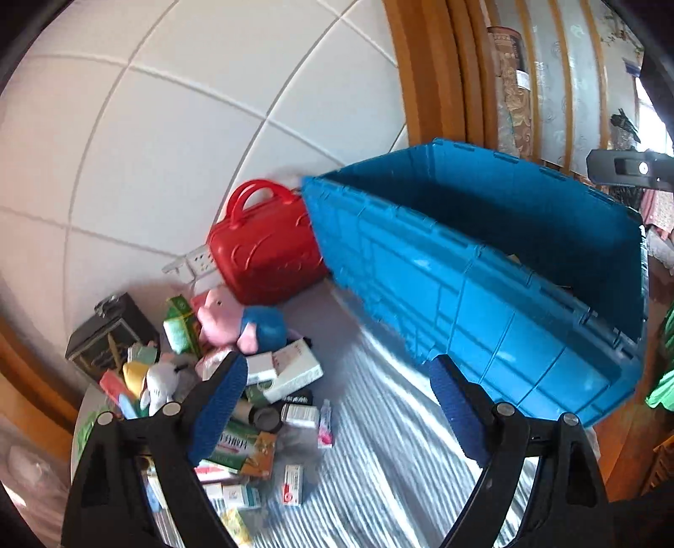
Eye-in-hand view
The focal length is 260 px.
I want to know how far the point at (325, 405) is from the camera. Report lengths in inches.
16.7 in

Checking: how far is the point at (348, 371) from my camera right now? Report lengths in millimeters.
482 mm

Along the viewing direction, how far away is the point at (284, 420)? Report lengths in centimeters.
39.9 cm

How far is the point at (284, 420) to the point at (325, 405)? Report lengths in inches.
3.0 in

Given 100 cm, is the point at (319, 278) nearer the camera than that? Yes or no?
yes

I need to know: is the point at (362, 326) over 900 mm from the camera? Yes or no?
no

